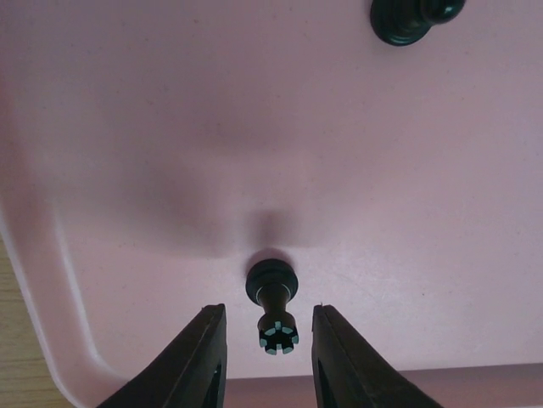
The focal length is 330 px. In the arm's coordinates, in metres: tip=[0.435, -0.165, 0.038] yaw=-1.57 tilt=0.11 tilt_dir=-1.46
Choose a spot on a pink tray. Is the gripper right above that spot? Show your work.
Pink tray: pixel (181, 138)
Spot straight below the gripper: (270, 325)
Error right in the image ≈ -0.022 m
Error up in the image ≈ 0.050 m
Image right, in the arm's axes = (cos(yaw), sin(yaw)) = (cos(-1.57), sin(-1.57)) = (0.001, -1.000)
Image up, in the arm's axes = (-sin(yaw), cos(yaw)) = (1.000, 0.001)
Move = error right × image right + error up × image up = -0.022 × (0.001, -1.000) + 0.050 × (1.000, 0.001) = (0.050, 0.022) m
New position = tip + move = (0.435, -0.165) + (0.050, 0.022) = (0.485, -0.143) m
Length of the move = √(0.050² + 0.022²) = 0.055 m
Lined up (within 0.02 m)? 0.055 ≥ 0.02, so no
